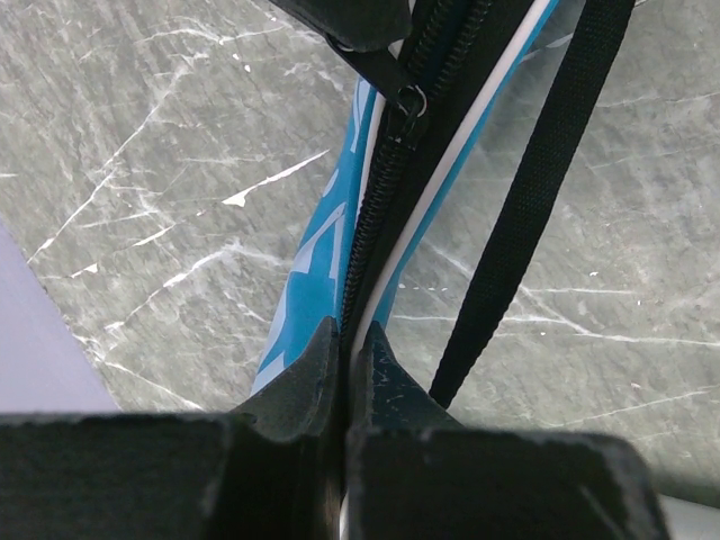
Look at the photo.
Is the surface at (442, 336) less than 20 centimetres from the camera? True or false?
false

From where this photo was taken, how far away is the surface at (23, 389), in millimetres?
approx. 477 millimetres

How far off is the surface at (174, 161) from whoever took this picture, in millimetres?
approx. 371 millimetres

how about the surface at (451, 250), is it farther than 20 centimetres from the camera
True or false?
true

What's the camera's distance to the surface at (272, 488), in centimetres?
approx. 4.9 centimetres

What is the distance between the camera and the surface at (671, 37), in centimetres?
approx. 21.9 centimetres

